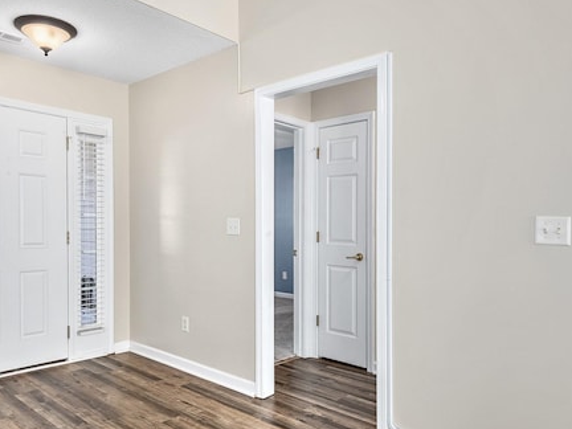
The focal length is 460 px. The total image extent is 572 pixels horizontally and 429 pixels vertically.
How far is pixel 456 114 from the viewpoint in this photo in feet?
7.78

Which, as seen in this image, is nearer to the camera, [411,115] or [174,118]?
[411,115]

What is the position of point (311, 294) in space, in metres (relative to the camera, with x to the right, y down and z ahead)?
(0.22, 0.74, 4.25)

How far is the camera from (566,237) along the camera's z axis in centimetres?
207

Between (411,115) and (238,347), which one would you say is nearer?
(411,115)

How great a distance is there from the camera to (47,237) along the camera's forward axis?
11.9 feet

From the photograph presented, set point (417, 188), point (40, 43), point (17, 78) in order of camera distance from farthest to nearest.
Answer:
point (17, 78)
point (40, 43)
point (417, 188)

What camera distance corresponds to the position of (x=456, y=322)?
92.1 inches

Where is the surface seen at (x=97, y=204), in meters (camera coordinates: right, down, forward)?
(-1.71, -0.09, 4.00)

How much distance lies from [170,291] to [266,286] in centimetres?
106

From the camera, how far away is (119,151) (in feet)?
13.7

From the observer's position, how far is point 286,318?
6.06m

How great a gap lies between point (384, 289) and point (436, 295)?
0.27 m

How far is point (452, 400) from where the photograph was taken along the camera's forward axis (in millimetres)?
2332

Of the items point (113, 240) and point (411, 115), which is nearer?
point (411, 115)

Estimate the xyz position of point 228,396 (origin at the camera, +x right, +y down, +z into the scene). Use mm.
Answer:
(-407, 1277, 3137)

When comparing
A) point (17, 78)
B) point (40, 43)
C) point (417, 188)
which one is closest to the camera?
point (417, 188)

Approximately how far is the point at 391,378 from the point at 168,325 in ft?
6.67

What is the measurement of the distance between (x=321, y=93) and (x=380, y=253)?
211 cm

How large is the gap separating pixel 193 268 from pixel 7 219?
151 cm

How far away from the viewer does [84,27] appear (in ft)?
9.89

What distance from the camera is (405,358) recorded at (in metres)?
2.48

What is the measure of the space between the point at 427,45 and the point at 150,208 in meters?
2.59
